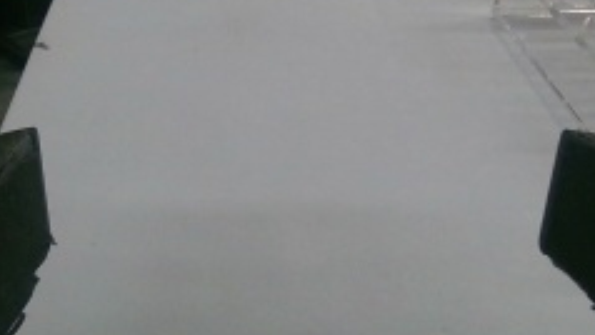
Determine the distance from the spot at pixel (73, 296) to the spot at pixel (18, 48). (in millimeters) Looks like 1271 mm.
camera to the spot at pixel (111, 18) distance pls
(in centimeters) 27.3 cm or so.
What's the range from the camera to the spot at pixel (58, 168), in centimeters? I'd estimate 19.7 cm.
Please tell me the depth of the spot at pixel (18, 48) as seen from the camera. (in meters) 1.230 m from the camera.
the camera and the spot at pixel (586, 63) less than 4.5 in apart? no
